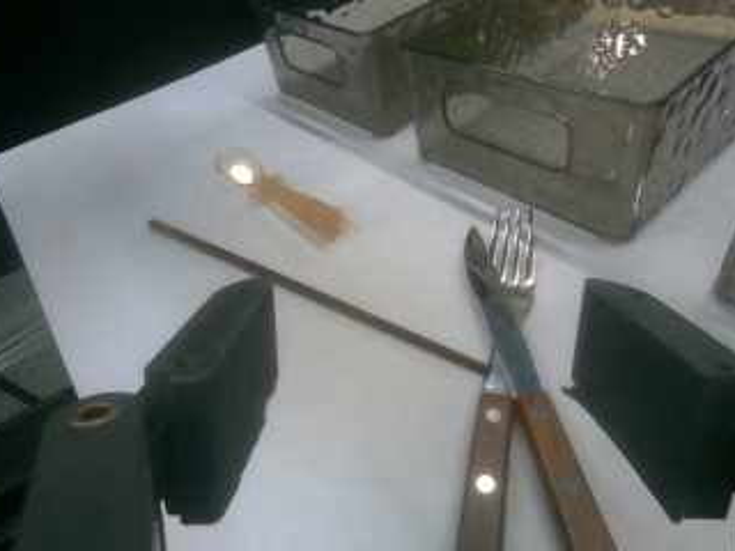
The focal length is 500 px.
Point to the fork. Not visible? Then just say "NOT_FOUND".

(508, 288)

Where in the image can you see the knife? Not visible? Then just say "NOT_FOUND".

(520, 379)

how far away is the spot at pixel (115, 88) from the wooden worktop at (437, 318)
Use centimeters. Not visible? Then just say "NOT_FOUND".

NOT_FOUND

